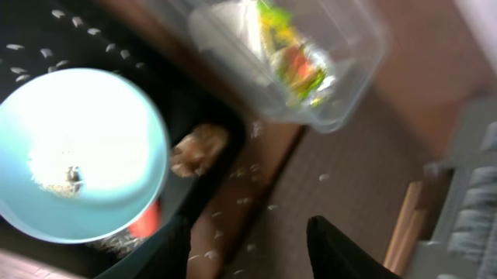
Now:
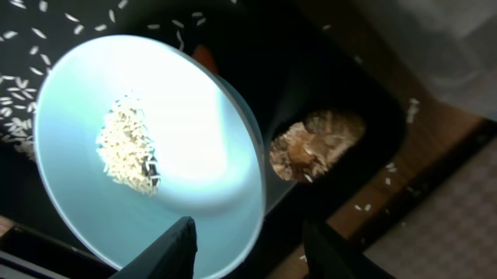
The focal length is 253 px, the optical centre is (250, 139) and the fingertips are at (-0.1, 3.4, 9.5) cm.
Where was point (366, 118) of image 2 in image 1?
[228, 130]
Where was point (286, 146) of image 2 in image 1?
[180, 152]
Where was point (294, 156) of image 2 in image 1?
[186, 159]
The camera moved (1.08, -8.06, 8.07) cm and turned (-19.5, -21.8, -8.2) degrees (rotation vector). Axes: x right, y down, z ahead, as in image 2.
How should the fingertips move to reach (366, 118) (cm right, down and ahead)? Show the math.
Same point in image 1: (228, 130)
Lens distortion: small
Corrected for the turn = (228, 130) rotated by (19.5, 21.8, 8.2) degrees = (338, 40)
Shift in y = 40 - 118 = -78 px
Pixels from centre = 40 - 139 = -99 px
Depth = (focal length × move down - pixels from centre × move ahead) / shift = (253 × (-8.06) - (-99) × 8.07) / (-78) = (-2039.18 - (-798.93)) / (-78) = -1240.25 / (-78) = 15.9 cm
Right of the camera = (x - centre x) × depth / focal length = (366 - 250) × 15.9 / 253 = 7.3 cm
Down from the camera = (y - centre y) × depth / focal length = (118 - 139) × 15.9 / 253 = -1.3 cm
From the fingertips = (right, down, depth) - fingertips = (7.3, -1.3, 15.9) - (-0.1, 3.4, 9.5) = (7.4, -4.7, 6.4) cm
Would closing now pinch that exact spot? no
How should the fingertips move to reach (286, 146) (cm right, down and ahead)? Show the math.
Same point in image 1: (180, 152)
Lens distortion: small
Corrected for the turn = (180, 152) rotated by (19.5, 21.8, 8.2) degrees = (283, 61)
Shift in y = 61 - 146 = -85 px
Pixels from centre = 61 - 139 = -78 px
Depth = (focal length × move down - pixels from centre × move ahead) / shift = (253 × (-8.06) - (-78) × 8.07) / (-85) = (-2039.18 - (-629.46)) / (-85) = -1409.72 / (-85) = 16.6 cm
Right of the camera = (x - centre x) × depth / focal length = (286 - 250) × 16.6 / 253 = 2.4 cm
Down from the camera = (y - centre y) × depth / focal length = (146 - 139) × 16.6 / 253 = 0.5 cm
From the fingertips = (right, down, depth) - fingertips = (2.4, 0.5, 16.6) - (-0.1, 3.4, 9.5) = (2.5, -2.9, 7.1) cm
Would closing now pinch that exact spot? no
